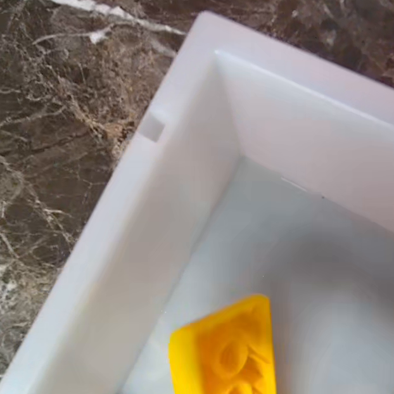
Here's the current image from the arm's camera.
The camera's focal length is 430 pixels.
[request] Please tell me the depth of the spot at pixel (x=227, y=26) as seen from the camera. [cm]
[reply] ~13 centimetres
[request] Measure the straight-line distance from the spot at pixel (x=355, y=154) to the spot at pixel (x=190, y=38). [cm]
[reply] ~6 centimetres
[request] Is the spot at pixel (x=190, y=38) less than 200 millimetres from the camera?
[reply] Yes
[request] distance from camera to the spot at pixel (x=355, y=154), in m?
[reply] ~0.13 metres
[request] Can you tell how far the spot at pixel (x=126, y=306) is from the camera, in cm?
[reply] ~14 centimetres
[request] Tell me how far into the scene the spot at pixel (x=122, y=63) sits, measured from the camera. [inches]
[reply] ~9 inches
